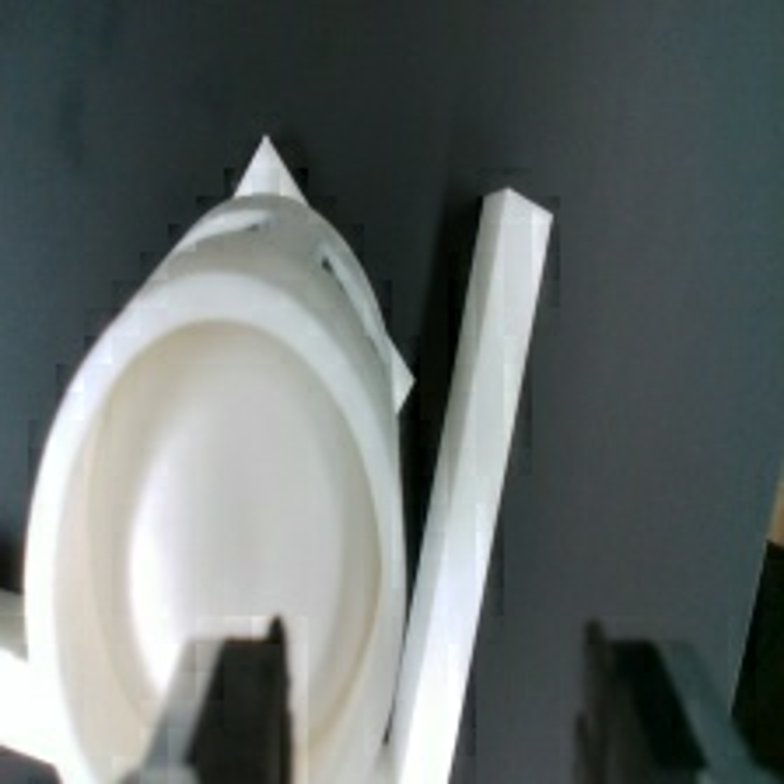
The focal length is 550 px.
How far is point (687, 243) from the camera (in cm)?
27.1
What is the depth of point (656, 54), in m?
0.262
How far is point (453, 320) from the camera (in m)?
0.254
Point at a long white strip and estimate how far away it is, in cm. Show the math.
Location: (512, 232)
Edges: (436, 483), (498, 494)
Apparent span = sqrt((498 - 436)^2 + (494 - 483)^2) = 63 px
Physical span: about 2.7 cm
Distance = focal length * physical span / apparent span = 550 * 2.7 / 63 = 23.6 cm
